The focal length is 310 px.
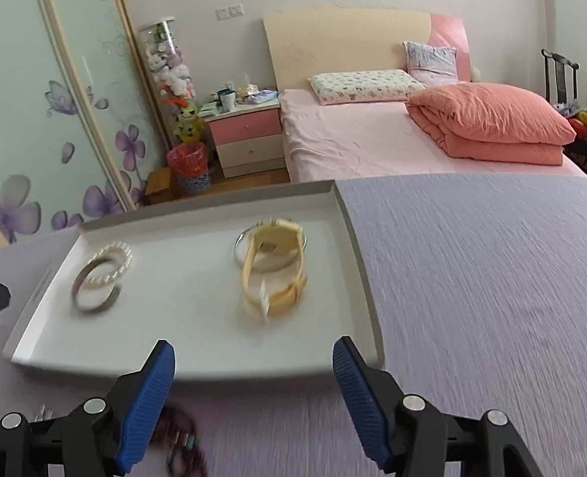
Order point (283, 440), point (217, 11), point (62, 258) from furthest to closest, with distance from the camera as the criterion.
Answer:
point (217, 11)
point (62, 258)
point (283, 440)

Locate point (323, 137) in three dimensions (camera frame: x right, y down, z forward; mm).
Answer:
(135, -435, 1266)

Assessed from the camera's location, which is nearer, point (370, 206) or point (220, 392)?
point (220, 392)

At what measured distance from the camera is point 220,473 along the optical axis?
0.14 meters

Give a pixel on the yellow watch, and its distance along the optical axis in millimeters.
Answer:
(273, 269), 268 millimeters

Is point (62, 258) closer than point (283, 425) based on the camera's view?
No

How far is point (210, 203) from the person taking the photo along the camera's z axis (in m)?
0.33

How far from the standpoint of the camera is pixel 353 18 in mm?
1650

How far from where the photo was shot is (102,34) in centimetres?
123.8

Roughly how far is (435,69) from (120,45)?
2.08 m

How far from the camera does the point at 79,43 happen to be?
40.69 inches

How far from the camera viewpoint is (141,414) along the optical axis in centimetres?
6.8

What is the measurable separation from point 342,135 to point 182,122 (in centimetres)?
116.9

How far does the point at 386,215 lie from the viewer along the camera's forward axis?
12.49 inches

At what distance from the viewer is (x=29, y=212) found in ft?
2.55

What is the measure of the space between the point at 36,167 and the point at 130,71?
1.13 metres

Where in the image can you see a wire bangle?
(240, 244)

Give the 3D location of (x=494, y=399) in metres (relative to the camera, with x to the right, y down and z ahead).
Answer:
(0.142, 0.103, 0.153)

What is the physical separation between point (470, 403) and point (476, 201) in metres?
0.25
